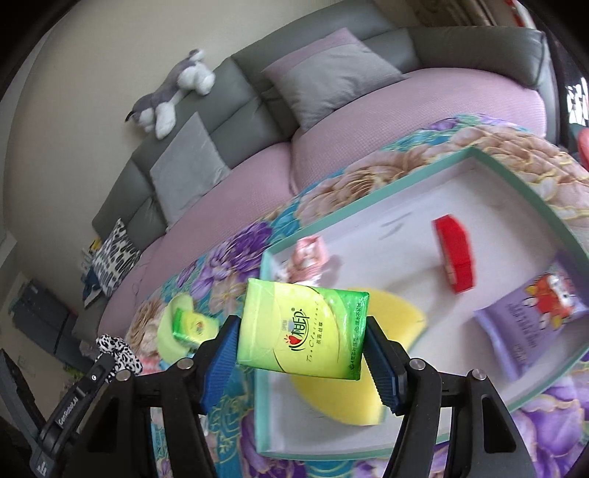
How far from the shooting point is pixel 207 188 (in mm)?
794

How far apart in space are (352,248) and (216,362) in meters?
0.194

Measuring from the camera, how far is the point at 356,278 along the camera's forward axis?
21.4cm

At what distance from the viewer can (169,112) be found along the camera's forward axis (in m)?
0.790

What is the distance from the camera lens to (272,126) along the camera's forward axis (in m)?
0.825

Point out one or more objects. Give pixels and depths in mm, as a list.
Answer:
- teal tray [372,205]: 234 mm

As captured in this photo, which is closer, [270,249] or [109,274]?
[270,249]

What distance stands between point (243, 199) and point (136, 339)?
1.491 ft

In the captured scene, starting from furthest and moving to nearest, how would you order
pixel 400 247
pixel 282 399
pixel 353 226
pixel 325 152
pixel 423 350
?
pixel 325 152
pixel 353 226
pixel 400 247
pixel 282 399
pixel 423 350

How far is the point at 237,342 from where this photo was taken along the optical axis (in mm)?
101

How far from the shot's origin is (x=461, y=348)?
12.2 cm

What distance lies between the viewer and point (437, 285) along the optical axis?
0.160m

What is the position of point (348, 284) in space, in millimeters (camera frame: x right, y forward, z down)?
(48, 216, 24)

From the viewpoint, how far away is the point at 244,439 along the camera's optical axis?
0.172m

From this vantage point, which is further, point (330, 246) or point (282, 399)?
point (330, 246)

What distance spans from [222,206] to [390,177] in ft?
1.537

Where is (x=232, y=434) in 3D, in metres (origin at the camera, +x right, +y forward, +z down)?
(-0.071, 0.182, 0.187)

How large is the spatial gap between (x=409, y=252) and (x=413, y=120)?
331 millimetres
